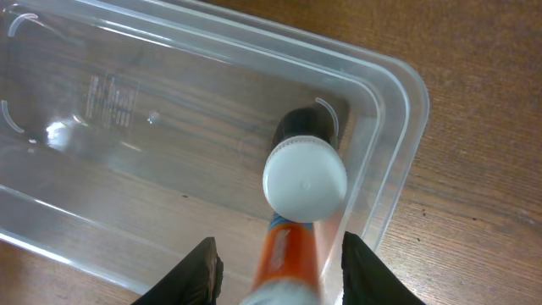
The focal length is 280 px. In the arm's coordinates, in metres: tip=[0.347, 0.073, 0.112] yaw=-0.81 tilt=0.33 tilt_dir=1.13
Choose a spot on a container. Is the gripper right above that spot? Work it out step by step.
Container: pixel (153, 85)
Spot straight below the gripper: (267, 252)
Gap right in the picture ≈ -0.109 m
Gap up in the picture ≈ 0.072 m
Picture right, in the arm's axes = (cos(yaw), sin(yaw)) = (cos(-0.81), sin(-0.81)) = (0.689, -0.724)
Picture up, in the arm's axes = (-sin(yaw), cos(yaw)) = (0.724, 0.689)
Move = gap right · picture right + gap up · picture up = -0.109 · (0.689, -0.724) + 0.072 · (0.724, 0.689) = (-0.023, 0.129) m
New position = tip + move = (0.347, 0.073) + (-0.023, 0.129) = (0.324, 0.202) m
Length of the move = √((-0.023)² + 0.129²) = 0.131 m
Lined up (within 0.02 m)? 0.131 ≥ 0.02, so no
